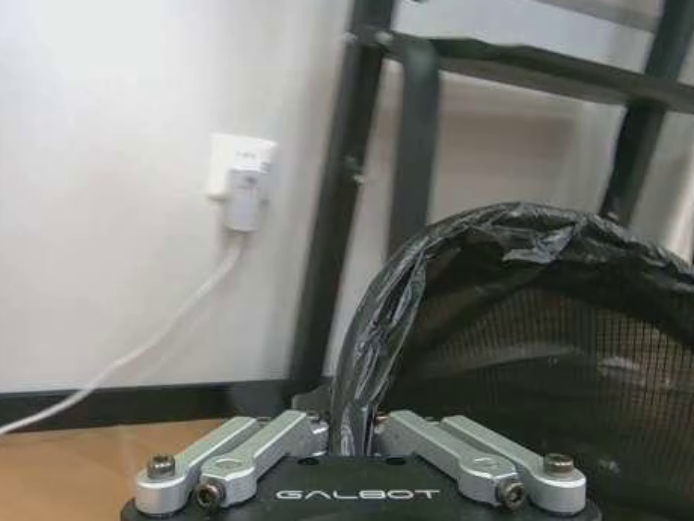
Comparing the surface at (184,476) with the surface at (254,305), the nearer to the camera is the surface at (184,476).
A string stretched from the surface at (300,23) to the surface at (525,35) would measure 37.0 centimeters.
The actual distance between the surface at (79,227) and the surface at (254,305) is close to 27.2 centimeters.
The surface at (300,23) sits 77.1 centimeters from the camera.
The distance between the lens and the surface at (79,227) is 73.3 centimeters.
